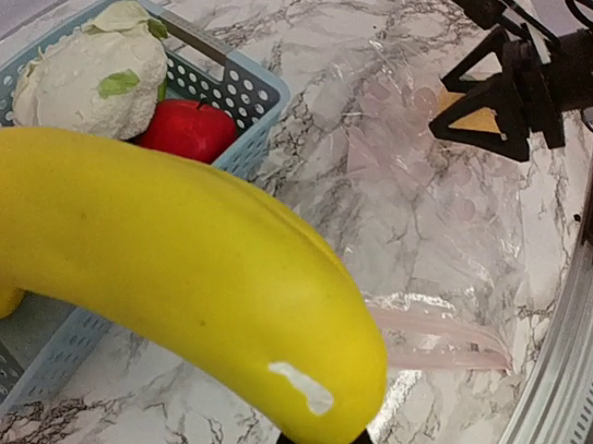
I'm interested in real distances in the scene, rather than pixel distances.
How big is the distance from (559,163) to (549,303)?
0.721 ft

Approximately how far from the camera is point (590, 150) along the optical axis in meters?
0.462

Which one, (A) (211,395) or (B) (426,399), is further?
(B) (426,399)

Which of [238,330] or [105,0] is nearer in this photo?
[238,330]

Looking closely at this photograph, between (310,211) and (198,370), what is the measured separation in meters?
0.158

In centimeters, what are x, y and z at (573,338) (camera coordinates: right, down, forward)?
(30.9, 13.0, 31.6)

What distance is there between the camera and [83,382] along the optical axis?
22.4cm

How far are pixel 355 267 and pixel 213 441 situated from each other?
0.582 ft

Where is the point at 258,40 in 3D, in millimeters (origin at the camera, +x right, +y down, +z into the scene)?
(-46, -206, 387)

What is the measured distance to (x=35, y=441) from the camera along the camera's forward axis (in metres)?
0.196

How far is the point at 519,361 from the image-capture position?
0.295 metres

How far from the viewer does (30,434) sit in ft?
0.647

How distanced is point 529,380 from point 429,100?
0.330m

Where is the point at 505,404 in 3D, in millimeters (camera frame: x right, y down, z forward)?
(192, 170, 275)

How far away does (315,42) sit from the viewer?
15.91 inches

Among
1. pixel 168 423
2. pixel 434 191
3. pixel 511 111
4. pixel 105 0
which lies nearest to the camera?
pixel 511 111

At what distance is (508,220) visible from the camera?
0.358 meters

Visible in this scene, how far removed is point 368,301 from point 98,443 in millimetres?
240

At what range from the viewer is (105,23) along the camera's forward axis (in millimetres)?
203

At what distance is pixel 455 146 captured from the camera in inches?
15.05

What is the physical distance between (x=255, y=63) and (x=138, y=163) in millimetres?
223

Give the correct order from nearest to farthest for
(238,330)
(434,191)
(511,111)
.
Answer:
(238,330) < (511,111) < (434,191)

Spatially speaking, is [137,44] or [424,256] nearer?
[137,44]
